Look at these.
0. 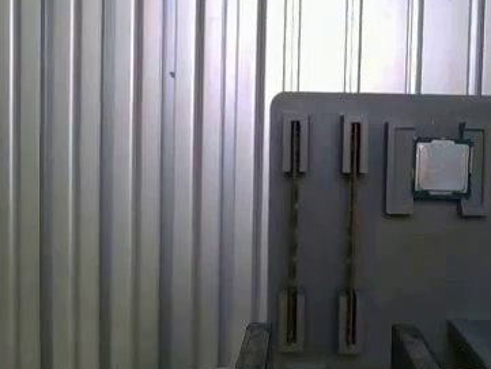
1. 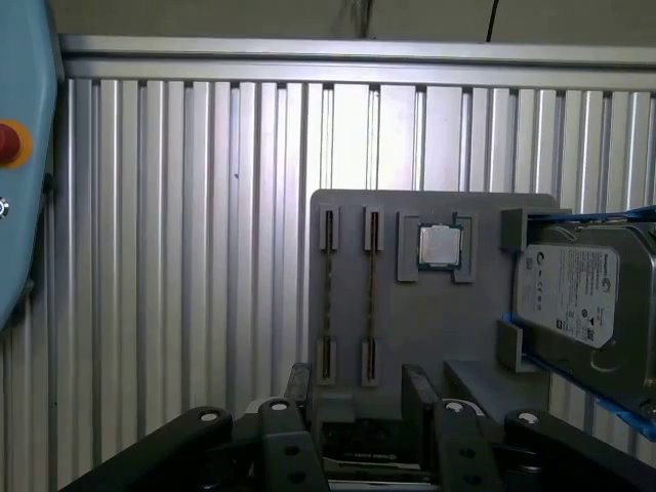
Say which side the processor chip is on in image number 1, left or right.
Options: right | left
right
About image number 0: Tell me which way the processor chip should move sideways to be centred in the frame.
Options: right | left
left
